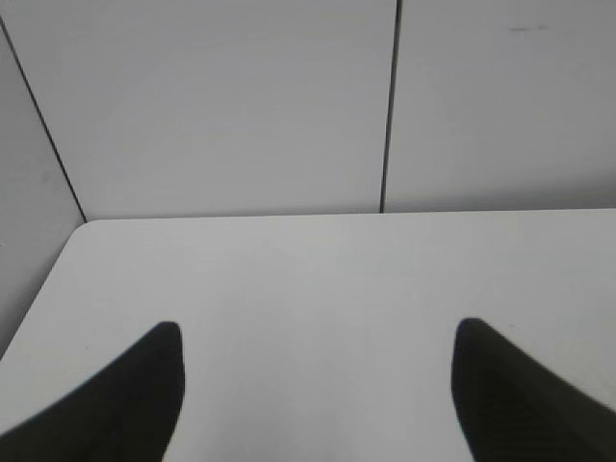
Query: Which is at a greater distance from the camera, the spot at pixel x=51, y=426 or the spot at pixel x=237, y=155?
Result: spot at pixel x=237, y=155
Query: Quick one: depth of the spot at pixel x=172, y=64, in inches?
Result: 20.1
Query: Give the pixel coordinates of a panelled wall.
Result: x=221, y=106
